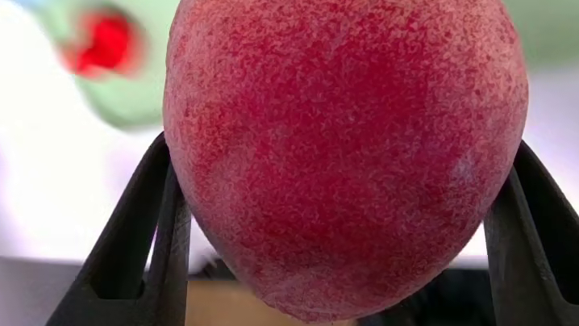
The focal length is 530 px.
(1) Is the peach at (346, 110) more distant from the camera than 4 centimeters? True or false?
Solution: True
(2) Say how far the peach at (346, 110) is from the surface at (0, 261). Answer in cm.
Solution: Approximately 82.5 centimeters
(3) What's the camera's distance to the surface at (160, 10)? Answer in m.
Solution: Approximately 0.354 meters
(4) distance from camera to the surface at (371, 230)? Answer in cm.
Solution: Approximately 8.7 centimeters
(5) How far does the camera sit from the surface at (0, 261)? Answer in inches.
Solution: Approximately 30.1 inches
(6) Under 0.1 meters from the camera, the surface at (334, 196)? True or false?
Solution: True
